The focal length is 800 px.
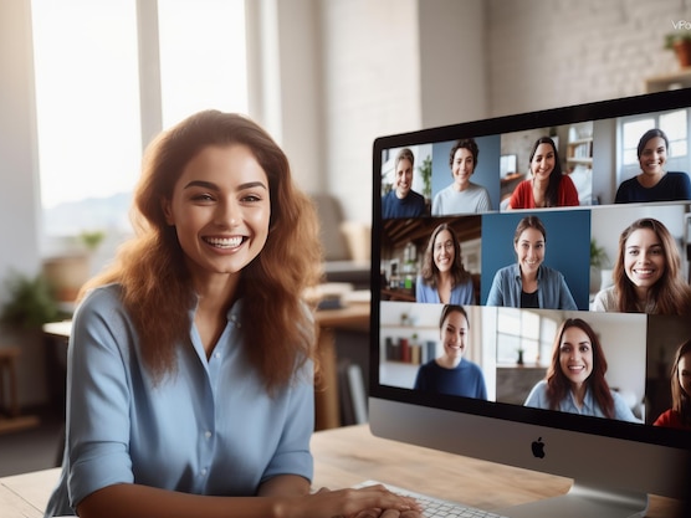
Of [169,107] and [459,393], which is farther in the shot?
[169,107]

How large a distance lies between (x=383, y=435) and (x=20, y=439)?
3.76m

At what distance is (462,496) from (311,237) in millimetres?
502

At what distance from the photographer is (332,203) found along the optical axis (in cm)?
658

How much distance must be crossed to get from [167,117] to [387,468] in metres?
5.17

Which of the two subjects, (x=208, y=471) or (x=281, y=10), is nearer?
(x=208, y=471)

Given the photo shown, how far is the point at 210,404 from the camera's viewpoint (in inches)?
46.7

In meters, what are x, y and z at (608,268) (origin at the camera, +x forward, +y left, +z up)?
(0.96, -0.31, -0.01)

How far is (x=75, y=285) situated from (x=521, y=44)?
3.66 meters

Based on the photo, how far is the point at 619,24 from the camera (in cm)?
533

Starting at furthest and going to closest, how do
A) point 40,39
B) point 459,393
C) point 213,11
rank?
point 213,11 > point 40,39 > point 459,393

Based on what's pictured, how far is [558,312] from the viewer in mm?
1007

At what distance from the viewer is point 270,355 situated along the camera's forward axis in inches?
49.4

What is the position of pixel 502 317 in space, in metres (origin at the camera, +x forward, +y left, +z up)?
(1.07, -0.21, -0.08)

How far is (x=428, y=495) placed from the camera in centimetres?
117

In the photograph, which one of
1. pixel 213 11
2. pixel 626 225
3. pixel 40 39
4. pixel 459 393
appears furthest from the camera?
pixel 213 11

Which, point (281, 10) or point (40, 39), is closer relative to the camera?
point (40, 39)

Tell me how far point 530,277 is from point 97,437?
596mm

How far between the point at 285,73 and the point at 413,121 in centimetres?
130

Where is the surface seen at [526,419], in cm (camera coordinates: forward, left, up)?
(106, -24, -21)

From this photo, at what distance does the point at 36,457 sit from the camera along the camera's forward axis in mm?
4047

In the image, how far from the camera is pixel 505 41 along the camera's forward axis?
6147 millimetres

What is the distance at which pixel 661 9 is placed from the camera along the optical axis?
16.8ft
